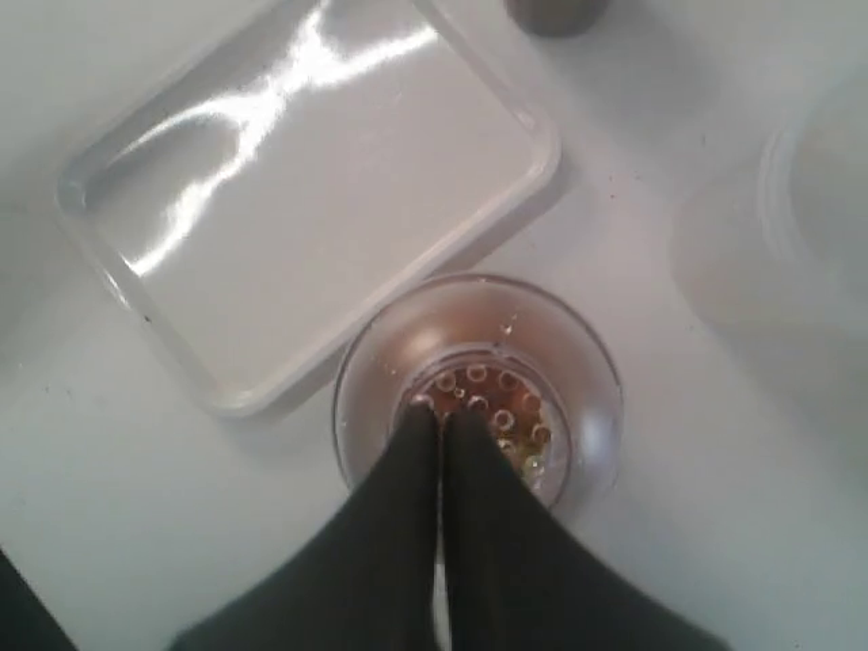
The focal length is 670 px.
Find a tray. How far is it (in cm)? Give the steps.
Location: (313, 190)
Endpoints: (141, 316), (475, 52)
Span in the image = sqrt((475 - 141)^2 + (316 - 52)^2) = 426 px
Actual span: about 23.1 cm
Depth = focal length * actual span / span in the image = 670 * 23.1 / 426 = 36.3 cm
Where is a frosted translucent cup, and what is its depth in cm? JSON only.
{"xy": [814, 219], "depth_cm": 35.1}
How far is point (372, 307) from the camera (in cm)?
35.4
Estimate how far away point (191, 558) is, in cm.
35.1
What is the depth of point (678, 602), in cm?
33.6
